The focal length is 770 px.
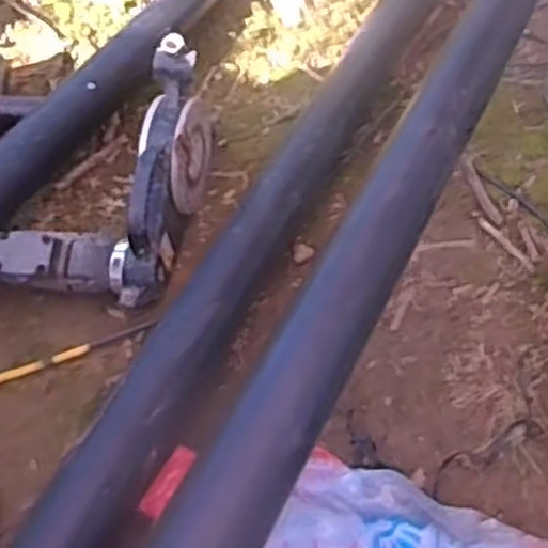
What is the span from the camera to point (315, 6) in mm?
1489

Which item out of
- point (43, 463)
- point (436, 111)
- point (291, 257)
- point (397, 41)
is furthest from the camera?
point (397, 41)

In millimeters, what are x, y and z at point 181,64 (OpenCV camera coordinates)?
(-132, -299, 1102)

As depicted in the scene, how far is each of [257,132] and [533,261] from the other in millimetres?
513

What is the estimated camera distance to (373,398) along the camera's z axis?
41.09 inches

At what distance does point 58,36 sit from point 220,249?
677 mm

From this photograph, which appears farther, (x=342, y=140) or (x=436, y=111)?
(x=342, y=140)

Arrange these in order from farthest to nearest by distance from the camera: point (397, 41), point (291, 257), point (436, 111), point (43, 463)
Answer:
point (397, 41), point (291, 257), point (43, 463), point (436, 111)

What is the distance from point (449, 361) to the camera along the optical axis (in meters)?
1.061

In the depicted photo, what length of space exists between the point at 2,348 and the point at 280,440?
543mm

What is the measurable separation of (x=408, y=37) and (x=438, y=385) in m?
0.682

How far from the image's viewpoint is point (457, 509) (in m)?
0.951

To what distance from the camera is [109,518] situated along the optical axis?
908 mm

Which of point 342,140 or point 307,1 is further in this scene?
point 307,1

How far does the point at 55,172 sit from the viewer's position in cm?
127.7

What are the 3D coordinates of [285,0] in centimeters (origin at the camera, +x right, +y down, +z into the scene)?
(1.9, -54.0, 148.2)

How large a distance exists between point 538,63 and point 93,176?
814mm

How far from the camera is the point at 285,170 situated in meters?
1.121

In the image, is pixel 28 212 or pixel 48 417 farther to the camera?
pixel 28 212

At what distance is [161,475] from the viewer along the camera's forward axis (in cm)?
96.0

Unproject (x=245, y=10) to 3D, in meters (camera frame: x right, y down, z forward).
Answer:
(-0.059, -0.517, 1.486)

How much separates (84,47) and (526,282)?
911mm

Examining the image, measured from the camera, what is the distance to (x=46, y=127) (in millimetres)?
1204
